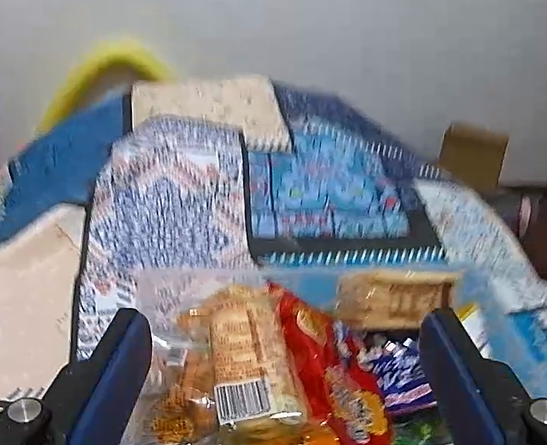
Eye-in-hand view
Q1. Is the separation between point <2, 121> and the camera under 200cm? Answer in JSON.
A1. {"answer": true}

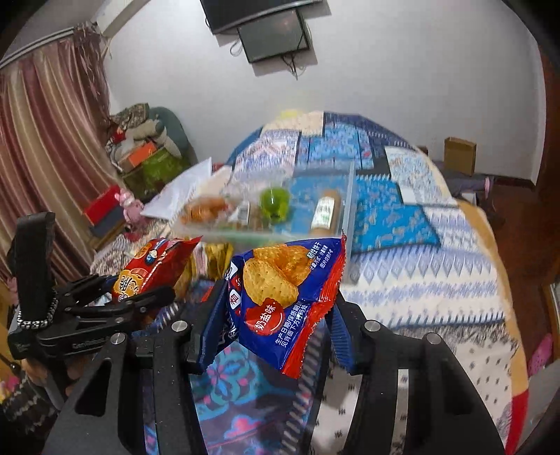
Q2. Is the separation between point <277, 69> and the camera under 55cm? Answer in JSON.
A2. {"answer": false}

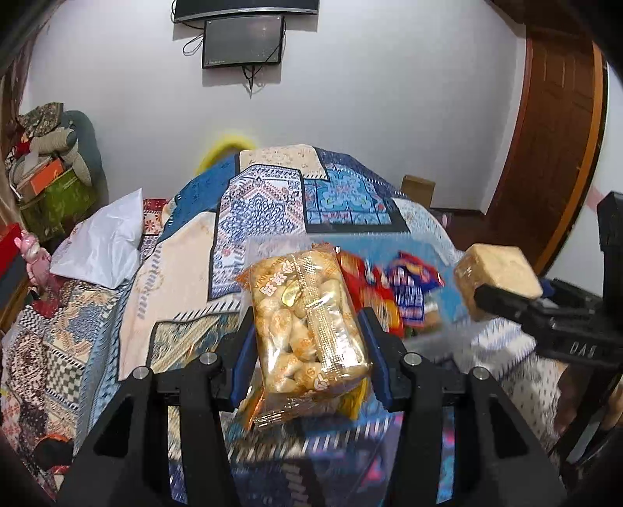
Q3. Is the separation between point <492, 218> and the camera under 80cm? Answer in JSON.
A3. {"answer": false}

